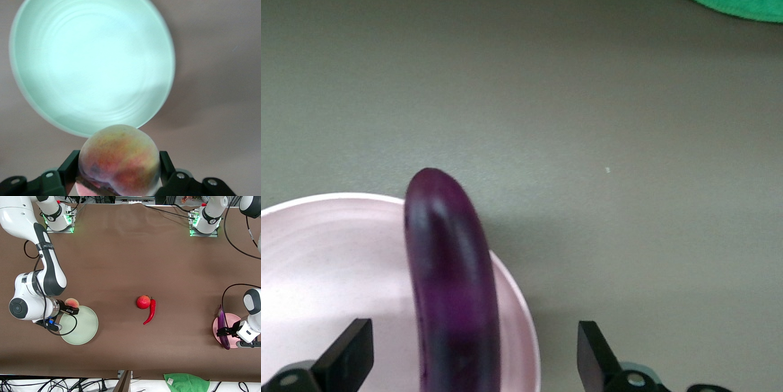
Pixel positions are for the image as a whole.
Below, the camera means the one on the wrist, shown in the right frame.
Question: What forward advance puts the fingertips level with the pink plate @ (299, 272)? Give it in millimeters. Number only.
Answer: 21

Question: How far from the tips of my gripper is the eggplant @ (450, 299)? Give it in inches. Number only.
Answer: 1.0

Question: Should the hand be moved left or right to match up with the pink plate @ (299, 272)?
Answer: left

